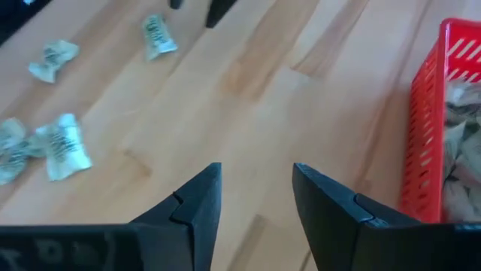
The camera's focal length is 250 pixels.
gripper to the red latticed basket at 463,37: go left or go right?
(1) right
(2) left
(1)
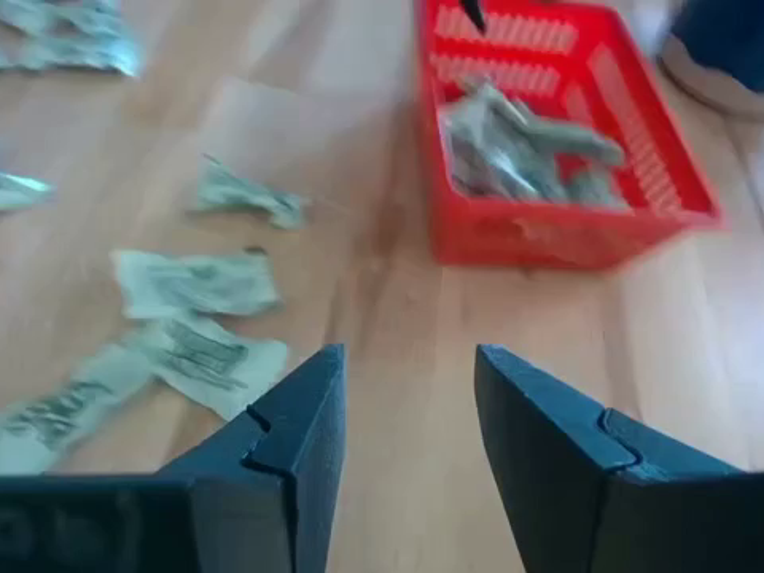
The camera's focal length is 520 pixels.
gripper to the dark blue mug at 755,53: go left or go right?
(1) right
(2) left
(1)
